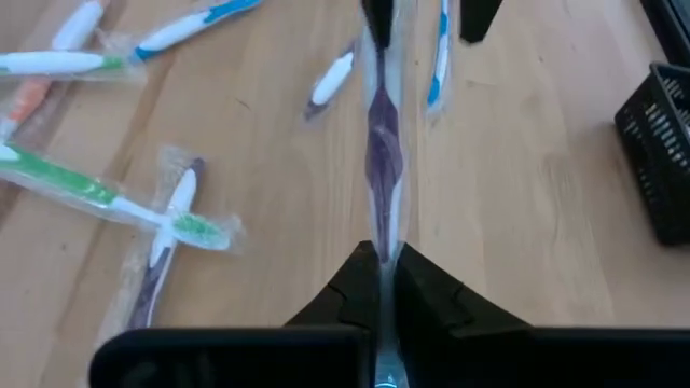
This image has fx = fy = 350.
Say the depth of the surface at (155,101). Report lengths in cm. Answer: 23.2cm
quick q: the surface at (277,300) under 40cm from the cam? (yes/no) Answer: yes
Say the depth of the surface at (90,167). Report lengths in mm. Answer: 203mm
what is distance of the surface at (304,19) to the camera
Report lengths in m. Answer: 0.297m
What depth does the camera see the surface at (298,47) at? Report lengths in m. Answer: 0.281m
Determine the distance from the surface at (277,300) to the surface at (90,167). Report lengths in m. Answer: 0.136m
